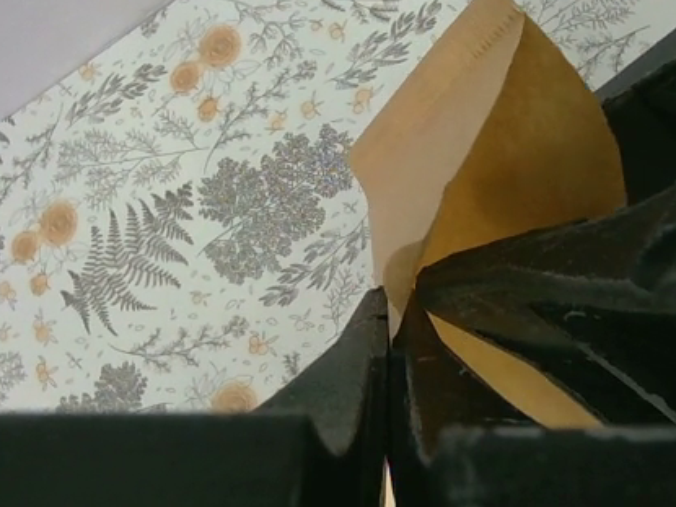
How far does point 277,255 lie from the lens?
0.520 metres

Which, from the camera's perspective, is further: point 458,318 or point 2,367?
point 2,367

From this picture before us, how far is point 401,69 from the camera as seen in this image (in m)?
0.497

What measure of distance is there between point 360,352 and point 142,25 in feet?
1.844

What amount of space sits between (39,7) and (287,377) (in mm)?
359

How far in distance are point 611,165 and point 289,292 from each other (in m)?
0.407

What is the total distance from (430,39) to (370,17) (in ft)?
0.184

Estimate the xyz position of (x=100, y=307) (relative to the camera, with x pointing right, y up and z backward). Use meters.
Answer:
(-0.203, -0.046, -0.573)

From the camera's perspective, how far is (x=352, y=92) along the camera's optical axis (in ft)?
1.674

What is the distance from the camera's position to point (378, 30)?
0.507 metres

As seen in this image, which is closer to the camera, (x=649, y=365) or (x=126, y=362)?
(x=649, y=365)

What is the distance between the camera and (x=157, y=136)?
0.569 m

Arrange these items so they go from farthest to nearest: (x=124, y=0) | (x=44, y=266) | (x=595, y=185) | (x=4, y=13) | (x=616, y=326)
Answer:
(x=44, y=266), (x=124, y=0), (x=4, y=13), (x=595, y=185), (x=616, y=326)

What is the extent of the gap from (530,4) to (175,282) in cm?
36.3

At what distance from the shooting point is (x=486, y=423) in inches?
2.95

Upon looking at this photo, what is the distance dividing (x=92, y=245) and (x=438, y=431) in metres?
0.559

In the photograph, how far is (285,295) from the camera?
1.688ft

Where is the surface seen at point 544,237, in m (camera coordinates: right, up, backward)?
(0.034, 0.003, -0.102)

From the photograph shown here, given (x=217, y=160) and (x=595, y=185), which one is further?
(x=217, y=160)

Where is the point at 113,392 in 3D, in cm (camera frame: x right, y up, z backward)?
(-18.7, -11.6, -56.0)

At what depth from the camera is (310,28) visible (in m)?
0.528

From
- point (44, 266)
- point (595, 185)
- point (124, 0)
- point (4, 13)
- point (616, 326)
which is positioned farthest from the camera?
point (44, 266)

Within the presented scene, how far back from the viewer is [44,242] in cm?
60.0
